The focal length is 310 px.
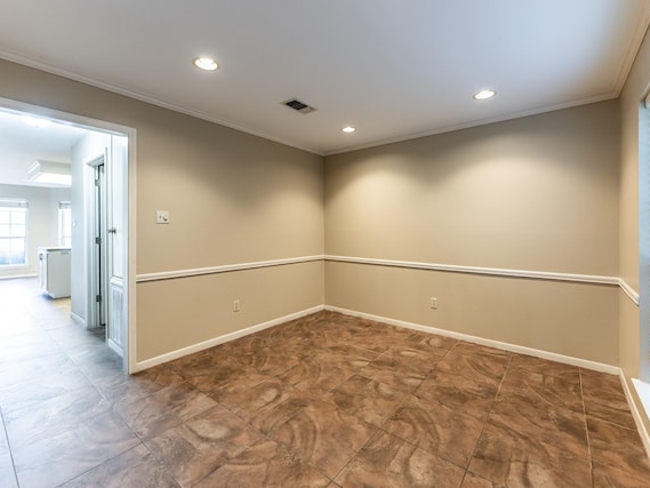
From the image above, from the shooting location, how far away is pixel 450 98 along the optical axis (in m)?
2.79

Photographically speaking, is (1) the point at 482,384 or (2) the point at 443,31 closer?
(2) the point at 443,31

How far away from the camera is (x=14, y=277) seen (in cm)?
790

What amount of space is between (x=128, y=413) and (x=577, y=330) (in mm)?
3709

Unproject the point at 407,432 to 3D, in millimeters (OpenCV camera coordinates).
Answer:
(504, 1158, 1946)

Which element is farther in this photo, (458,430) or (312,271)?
(312,271)

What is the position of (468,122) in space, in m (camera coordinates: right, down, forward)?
(1.51, -1.27, 3.33)

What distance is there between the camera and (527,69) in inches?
90.4

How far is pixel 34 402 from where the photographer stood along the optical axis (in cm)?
221

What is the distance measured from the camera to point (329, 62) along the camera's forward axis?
2.20 metres

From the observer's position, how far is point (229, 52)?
2.05 meters

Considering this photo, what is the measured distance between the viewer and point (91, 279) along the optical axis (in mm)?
3807

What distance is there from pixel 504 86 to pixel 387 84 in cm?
94

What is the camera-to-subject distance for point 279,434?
1.91m

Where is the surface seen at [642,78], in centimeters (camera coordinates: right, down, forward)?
(195, -102, 198)

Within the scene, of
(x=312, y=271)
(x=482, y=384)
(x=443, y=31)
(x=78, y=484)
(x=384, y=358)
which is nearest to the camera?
(x=78, y=484)

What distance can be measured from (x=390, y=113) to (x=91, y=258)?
3891 mm

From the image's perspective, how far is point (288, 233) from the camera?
4.17 meters

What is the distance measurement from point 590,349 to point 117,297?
4396 millimetres

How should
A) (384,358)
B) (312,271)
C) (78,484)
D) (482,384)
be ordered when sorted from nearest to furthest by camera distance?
1. (78,484)
2. (482,384)
3. (384,358)
4. (312,271)

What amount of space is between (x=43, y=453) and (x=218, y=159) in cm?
262

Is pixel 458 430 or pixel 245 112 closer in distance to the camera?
pixel 458 430

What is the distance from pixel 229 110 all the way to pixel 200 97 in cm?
34
